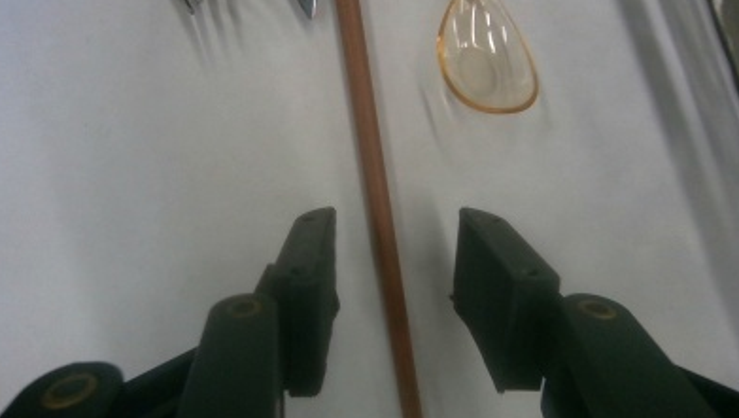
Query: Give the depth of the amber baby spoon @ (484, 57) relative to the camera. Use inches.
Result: 4.9 in
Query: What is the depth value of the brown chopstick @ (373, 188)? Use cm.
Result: 12.4 cm
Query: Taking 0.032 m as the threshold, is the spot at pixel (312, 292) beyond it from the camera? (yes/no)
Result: Yes
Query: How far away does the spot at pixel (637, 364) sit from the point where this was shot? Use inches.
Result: 2.2 in
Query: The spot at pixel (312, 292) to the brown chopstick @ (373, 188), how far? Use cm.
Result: 6.0 cm
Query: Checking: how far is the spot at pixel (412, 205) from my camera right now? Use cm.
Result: 12.4 cm
